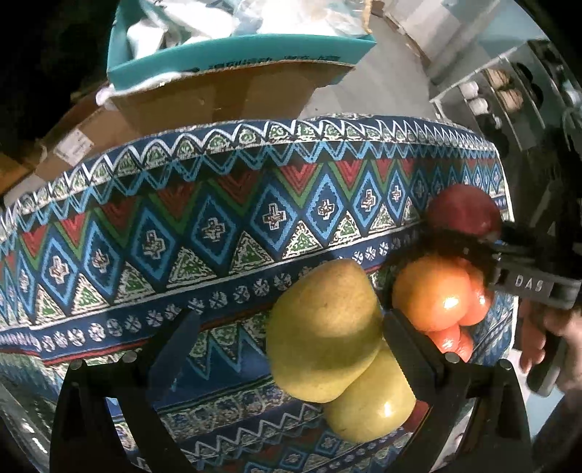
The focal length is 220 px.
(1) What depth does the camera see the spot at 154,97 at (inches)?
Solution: Around 7.1 inches
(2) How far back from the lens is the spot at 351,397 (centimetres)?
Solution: Around 11.1 centimetres
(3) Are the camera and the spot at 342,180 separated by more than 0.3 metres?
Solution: No
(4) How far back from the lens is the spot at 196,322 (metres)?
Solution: Around 0.100 metres
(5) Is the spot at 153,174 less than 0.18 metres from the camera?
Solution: Yes
